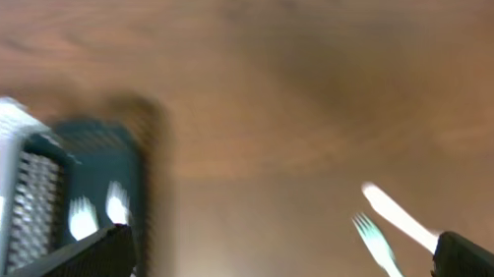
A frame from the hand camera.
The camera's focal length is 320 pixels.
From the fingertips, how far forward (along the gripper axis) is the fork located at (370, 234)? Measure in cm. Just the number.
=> 26.0
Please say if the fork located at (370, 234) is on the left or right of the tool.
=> right
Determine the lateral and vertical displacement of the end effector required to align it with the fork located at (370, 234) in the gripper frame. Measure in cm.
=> right: 11.6 / down: 22.3
